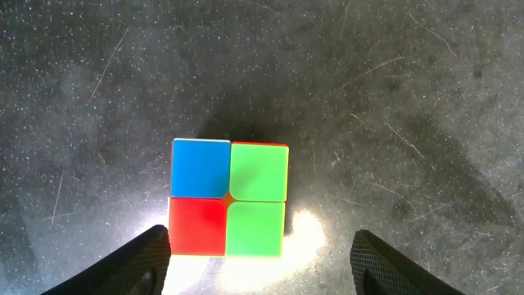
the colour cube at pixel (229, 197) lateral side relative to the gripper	left
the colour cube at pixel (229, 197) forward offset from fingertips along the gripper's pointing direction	0.9 in
